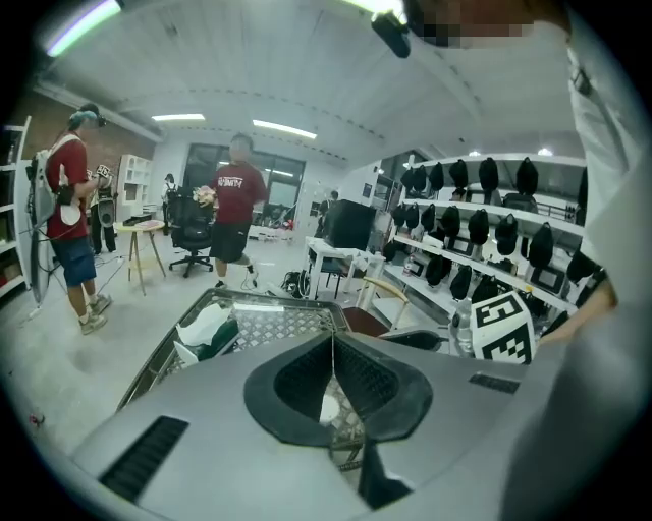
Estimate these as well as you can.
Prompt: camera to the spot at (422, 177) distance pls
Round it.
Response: Depth: 4 ft.

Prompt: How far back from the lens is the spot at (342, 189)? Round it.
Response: Roughly 15 ft from the viewpoint.

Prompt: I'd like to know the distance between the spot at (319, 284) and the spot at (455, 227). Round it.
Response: Looks like 6 ft.

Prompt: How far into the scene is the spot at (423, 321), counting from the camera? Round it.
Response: The camera is 5 ft from the spot at (423, 321).

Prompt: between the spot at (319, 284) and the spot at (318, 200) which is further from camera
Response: The spot at (318, 200) is farther.

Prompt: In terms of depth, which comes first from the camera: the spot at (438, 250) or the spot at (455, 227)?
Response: The spot at (455, 227), it seems.

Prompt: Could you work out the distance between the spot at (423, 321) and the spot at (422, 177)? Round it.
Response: About 5 ft.

